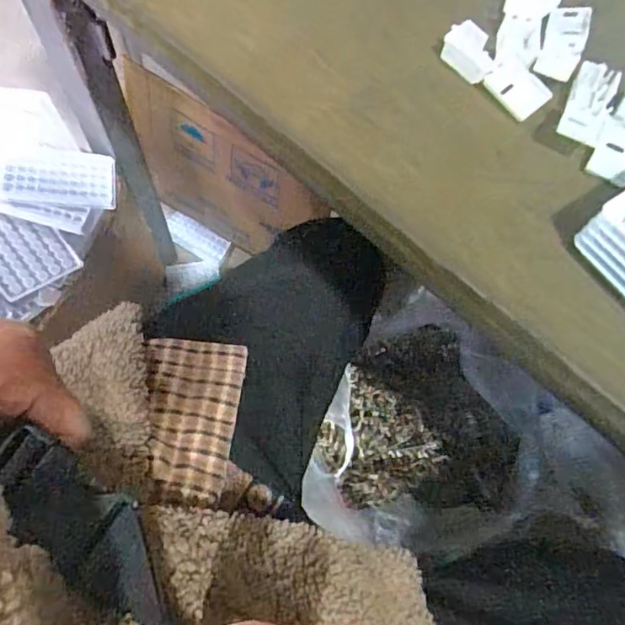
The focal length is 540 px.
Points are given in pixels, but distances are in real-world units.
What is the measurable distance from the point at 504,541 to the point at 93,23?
0.760m

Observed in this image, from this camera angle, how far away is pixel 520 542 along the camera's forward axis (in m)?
0.692

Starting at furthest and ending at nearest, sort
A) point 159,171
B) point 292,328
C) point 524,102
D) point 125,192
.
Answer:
point 159,171 > point 125,192 > point 292,328 > point 524,102

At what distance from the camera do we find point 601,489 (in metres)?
0.690

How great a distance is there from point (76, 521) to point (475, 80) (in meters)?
0.262

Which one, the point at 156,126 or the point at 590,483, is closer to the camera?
the point at 590,483

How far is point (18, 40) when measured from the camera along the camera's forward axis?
134.9 centimetres

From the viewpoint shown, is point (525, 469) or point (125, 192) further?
point (125, 192)

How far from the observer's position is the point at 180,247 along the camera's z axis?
1.022m

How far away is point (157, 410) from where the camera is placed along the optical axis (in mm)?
330

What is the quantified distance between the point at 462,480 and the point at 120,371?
0.548 metres

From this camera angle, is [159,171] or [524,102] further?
[159,171]

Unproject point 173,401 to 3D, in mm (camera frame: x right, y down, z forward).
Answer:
(-85, 55, 335)

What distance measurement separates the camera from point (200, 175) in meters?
0.909

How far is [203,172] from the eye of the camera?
89.3 centimetres

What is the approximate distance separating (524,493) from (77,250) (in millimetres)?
652

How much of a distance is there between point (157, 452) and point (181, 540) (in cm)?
6.7

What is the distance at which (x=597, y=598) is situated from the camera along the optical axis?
637 millimetres

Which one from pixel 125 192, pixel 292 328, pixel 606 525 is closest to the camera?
pixel 292 328

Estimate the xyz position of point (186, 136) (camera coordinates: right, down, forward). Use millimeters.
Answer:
(-196, -274, 848)

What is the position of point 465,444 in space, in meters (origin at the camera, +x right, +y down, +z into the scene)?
(0.209, 0.180, 0.742)

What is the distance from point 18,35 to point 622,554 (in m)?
1.630

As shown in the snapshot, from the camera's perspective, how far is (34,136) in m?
0.701
